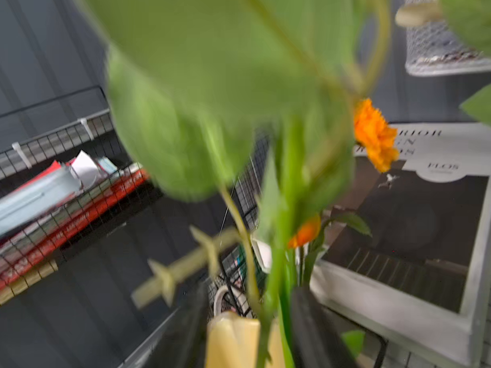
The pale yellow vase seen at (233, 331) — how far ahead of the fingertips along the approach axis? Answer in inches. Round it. Approx. 3 in
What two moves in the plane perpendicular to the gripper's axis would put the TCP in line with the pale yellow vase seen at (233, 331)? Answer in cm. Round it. Left by 2 cm / down by 14 cm
